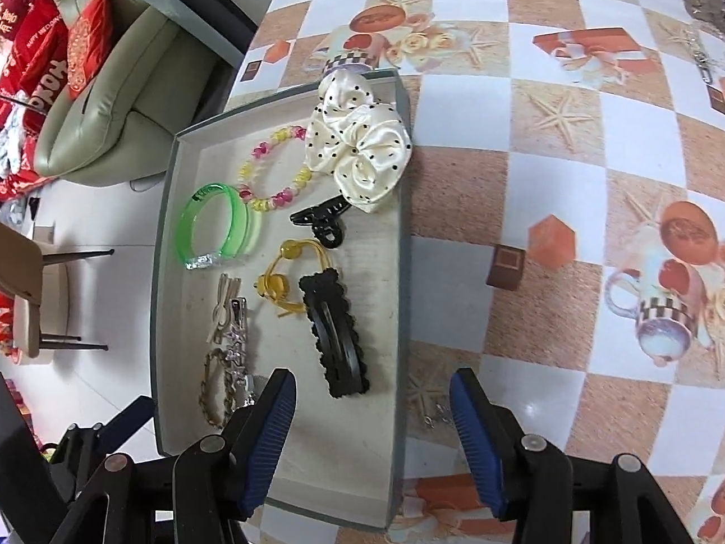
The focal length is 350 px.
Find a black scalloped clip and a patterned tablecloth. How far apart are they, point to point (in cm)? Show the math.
Black scalloped clip: pixel (336, 334), depth ≈ 21.4 cm
Patterned tablecloth: pixel (577, 199), depth ≈ 18.0 cm
Difference across the image ≈ 17.0 cm
Depth difference = 21.4 - 18.0 = 3.4 cm
Straight-line distance = √(difference across the image² + depth difference²) = √(17.0² + 3.4²) = 17.3 cm
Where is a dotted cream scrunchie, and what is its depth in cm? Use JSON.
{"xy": [361, 146], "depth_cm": 17.7}
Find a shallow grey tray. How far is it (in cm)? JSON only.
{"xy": [165, 266], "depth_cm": 25.9}
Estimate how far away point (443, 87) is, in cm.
21.5
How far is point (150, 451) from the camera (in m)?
1.09
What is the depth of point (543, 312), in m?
0.18
